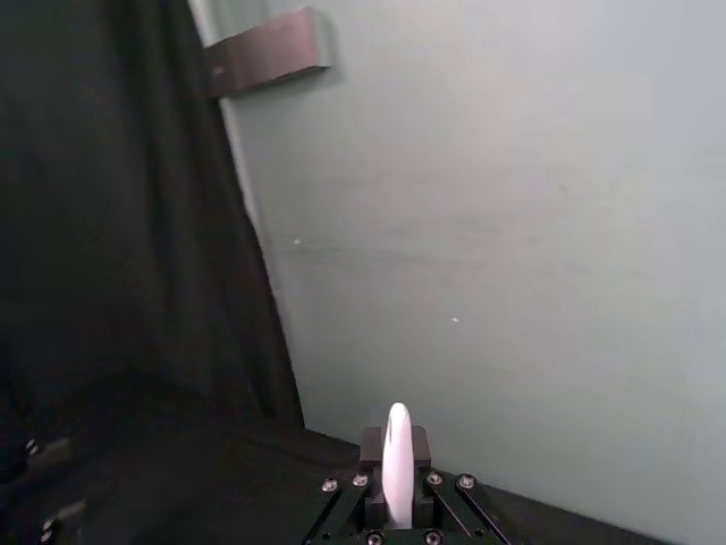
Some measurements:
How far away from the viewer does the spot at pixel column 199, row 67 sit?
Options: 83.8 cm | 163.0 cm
83.8 cm
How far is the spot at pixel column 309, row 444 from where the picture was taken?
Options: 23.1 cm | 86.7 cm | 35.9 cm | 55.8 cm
55.8 cm
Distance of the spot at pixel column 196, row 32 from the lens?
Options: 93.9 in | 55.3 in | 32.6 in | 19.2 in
32.6 in
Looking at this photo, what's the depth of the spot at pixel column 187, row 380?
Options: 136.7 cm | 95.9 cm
95.9 cm
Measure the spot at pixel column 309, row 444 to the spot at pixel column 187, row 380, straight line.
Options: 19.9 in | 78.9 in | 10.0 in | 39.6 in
19.9 in
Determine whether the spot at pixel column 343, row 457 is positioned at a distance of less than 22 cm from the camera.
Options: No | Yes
No
